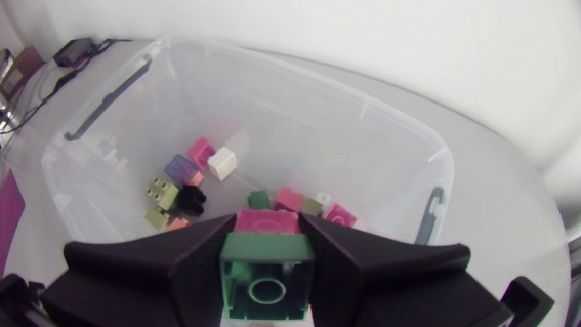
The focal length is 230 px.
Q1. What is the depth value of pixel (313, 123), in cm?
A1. It's roughly 18.2 cm from the lens.

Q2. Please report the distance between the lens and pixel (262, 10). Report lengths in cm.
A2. Around 38.1 cm.

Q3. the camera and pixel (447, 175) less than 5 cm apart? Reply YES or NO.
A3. NO

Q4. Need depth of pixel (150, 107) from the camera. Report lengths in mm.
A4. Estimated at 217 mm.

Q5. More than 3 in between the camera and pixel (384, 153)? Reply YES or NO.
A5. YES

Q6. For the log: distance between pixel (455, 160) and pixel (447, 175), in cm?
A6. Estimated: 28.4 cm.

